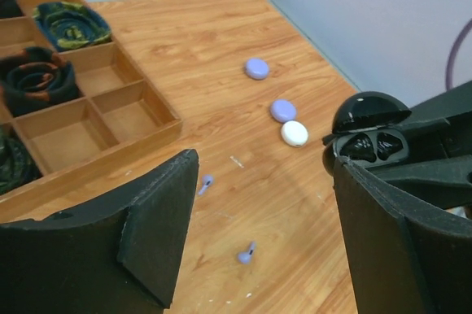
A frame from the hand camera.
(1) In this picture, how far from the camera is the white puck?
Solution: 549 mm
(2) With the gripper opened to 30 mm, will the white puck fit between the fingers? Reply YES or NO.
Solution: NO
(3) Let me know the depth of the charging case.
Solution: 172 mm
